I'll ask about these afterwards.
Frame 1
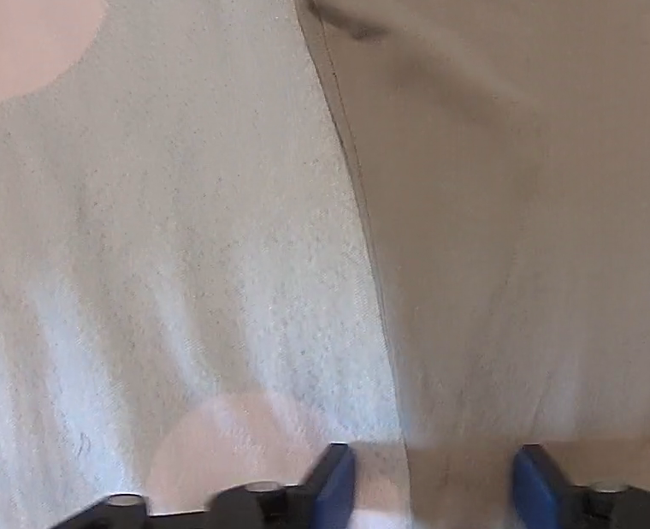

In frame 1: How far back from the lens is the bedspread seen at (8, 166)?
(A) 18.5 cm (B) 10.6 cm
A
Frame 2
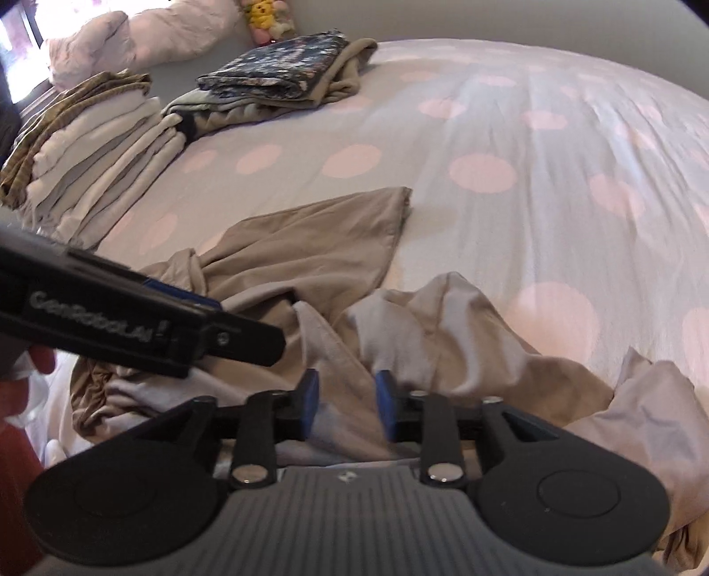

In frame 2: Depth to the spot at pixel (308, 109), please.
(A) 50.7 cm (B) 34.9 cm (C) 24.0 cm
A
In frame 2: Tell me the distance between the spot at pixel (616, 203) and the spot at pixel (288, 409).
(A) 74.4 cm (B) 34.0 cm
B
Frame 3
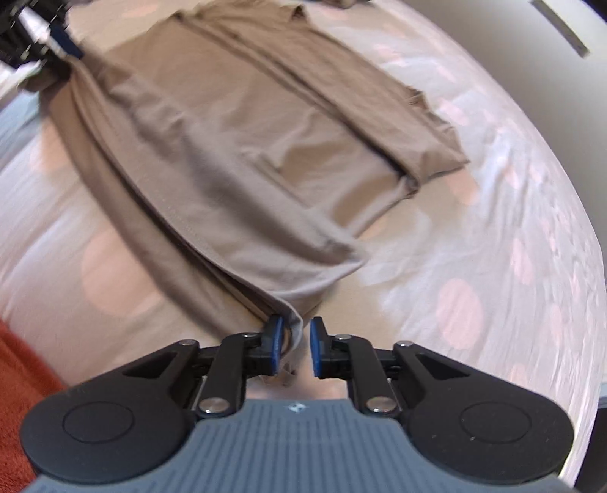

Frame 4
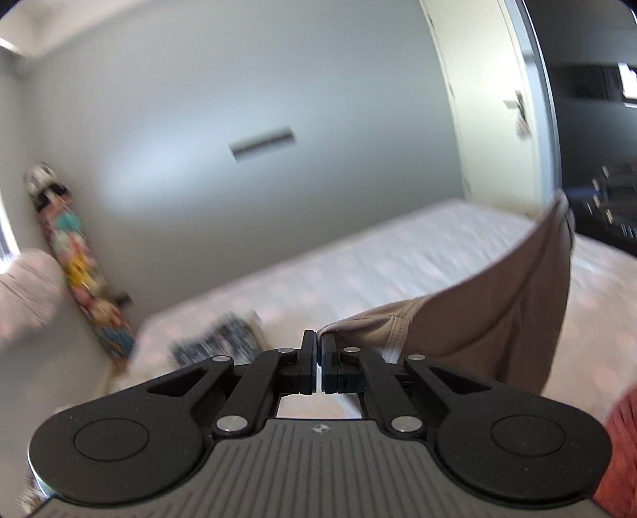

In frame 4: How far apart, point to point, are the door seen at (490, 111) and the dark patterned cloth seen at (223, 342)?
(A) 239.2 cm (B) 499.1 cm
A
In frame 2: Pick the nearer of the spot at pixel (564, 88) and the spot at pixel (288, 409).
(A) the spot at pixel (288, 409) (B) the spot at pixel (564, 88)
A
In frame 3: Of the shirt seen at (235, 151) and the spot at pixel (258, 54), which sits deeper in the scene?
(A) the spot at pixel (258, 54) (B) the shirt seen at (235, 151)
A
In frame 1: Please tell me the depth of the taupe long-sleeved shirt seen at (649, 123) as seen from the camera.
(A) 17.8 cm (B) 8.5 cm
A
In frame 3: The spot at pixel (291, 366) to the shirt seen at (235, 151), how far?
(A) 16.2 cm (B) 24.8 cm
A
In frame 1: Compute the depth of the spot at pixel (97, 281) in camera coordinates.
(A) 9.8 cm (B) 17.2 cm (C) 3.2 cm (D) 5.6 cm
B
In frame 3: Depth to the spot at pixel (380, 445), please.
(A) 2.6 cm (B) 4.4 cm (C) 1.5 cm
B
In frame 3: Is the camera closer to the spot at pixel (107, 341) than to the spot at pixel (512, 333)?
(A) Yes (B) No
A
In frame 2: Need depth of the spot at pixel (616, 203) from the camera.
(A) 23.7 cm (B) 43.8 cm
A
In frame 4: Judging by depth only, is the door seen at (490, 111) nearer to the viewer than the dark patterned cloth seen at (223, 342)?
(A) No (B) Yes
A
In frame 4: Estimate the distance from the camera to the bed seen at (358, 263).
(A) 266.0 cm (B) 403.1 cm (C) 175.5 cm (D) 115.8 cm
D
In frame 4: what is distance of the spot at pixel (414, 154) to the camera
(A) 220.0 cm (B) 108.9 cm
A
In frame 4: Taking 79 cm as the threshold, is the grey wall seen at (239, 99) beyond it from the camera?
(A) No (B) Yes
B
